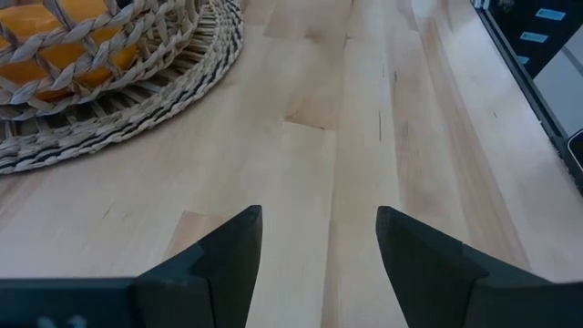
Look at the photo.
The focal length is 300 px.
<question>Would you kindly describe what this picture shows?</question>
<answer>A two-fingered gripper is over a pale wooden surface, with a woven item holding something orange at the upper left and a dark-edged object at the upper right.</answer>
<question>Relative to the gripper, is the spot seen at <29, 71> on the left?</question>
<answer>yes</answer>
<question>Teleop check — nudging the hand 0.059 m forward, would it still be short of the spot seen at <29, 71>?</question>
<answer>yes</answer>
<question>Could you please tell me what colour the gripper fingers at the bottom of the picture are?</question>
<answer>The gripper fingers are black.</answer>
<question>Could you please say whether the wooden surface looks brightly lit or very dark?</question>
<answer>Fairly brightly lit.</answer>
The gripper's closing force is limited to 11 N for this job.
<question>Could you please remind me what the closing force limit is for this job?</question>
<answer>11 N.</answer>
